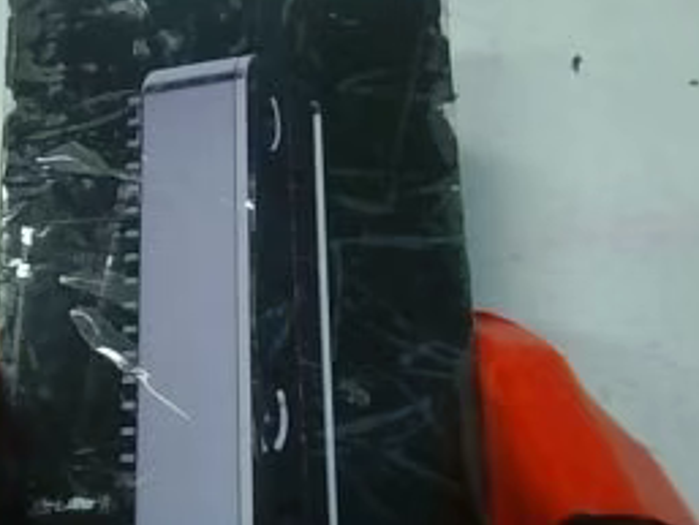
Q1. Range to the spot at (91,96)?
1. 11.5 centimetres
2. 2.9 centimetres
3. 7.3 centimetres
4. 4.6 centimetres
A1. 1. 11.5 centimetres

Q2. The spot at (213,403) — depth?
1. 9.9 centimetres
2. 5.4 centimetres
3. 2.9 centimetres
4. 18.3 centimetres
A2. 1. 9.9 centimetres

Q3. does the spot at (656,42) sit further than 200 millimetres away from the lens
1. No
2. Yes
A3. 1. No

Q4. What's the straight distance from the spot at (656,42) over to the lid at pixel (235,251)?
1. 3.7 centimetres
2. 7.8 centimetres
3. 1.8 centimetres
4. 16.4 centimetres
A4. 2. 7.8 centimetres

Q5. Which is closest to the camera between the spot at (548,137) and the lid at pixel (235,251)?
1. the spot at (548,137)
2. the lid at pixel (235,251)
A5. 2. the lid at pixel (235,251)

